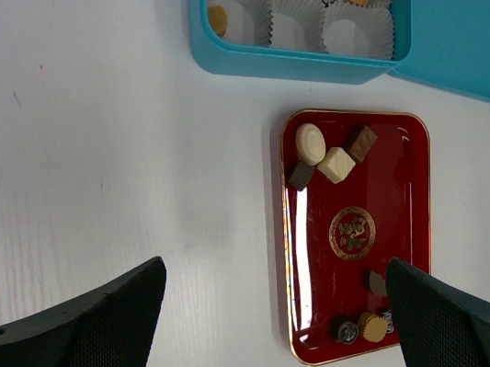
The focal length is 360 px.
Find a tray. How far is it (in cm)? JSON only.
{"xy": [324, 276], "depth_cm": 35.8}
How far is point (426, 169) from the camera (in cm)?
37.8
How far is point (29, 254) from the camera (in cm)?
26.7
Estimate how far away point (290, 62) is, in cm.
28.8
